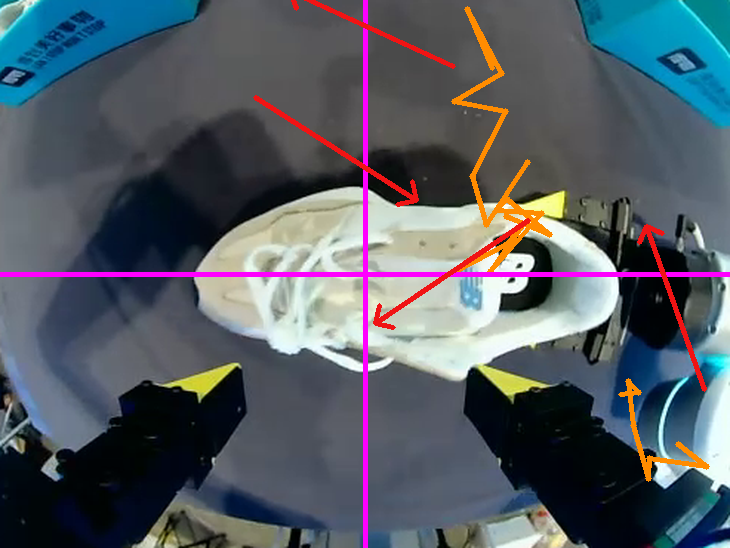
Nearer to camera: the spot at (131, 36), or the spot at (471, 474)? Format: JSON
{"result": "spot at (131, 36)"}

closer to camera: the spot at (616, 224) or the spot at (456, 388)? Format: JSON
{"result": "spot at (616, 224)"}

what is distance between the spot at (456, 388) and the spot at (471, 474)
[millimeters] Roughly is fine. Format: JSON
{"result_mm": 152}

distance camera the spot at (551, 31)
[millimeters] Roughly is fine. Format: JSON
{"result_mm": 199}

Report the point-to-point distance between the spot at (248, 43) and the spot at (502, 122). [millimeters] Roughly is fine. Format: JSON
{"result_mm": 231}

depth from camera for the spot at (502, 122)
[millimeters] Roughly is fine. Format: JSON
{"result_mm": 225}

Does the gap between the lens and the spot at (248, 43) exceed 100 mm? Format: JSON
{"result": true}

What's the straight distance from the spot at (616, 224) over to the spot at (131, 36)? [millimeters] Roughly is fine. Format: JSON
{"result_mm": 479}

